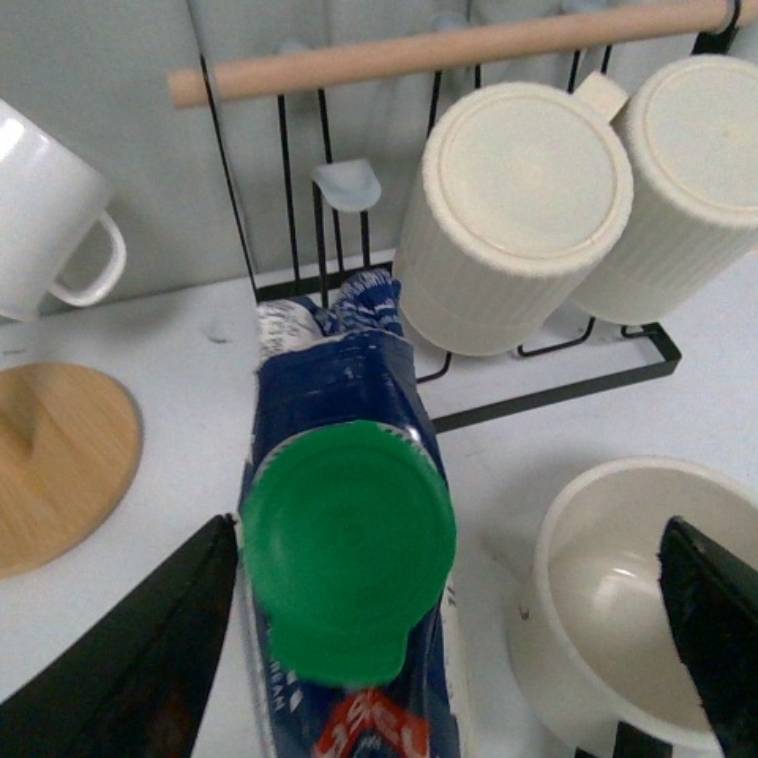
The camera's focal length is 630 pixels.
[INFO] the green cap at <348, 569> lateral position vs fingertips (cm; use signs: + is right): -1.3
